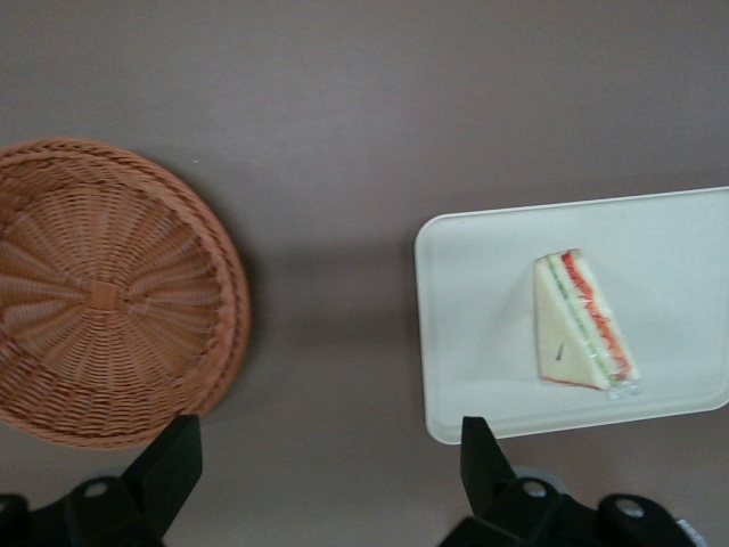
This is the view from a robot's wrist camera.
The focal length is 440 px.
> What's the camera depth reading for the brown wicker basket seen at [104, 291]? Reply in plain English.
Approximately 435 millimeters.
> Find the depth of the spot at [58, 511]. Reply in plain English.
101 millimeters.
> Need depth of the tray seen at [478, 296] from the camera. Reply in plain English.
It's roughly 478 millimeters from the lens.
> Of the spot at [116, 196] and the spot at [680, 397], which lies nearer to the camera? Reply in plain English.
The spot at [116, 196] is the nearer one.
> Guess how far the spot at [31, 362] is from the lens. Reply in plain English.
The camera is 445 millimeters from the spot at [31, 362].
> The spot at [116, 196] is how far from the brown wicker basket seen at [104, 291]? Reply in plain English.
Looks like 95 millimeters.
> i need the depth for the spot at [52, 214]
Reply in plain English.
The depth is 415 millimeters.
